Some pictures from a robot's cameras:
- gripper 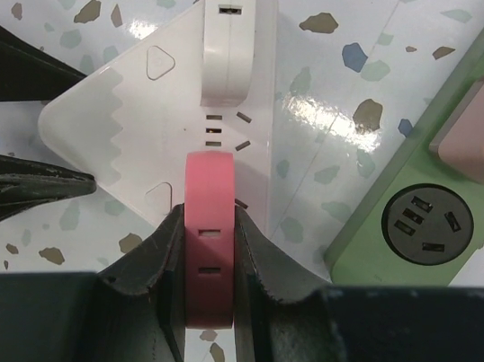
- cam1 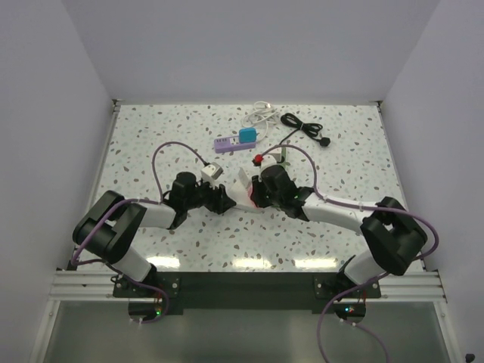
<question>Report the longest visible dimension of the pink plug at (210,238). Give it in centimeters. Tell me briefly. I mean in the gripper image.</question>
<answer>The estimate for the length of the pink plug at (210,238) is 5.8 cm.</answer>
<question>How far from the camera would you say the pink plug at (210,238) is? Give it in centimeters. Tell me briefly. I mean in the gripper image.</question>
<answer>Looking through the camera, the pink plug at (210,238) is about 11.4 cm away.</answer>
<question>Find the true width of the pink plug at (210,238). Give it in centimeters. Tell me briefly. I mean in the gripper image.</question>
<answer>The pink plug at (210,238) is approximately 1.4 cm in width.</answer>
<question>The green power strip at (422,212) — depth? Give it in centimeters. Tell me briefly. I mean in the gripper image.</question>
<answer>The green power strip at (422,212) lies at roughly 15.5 cm from the camera.</answer>
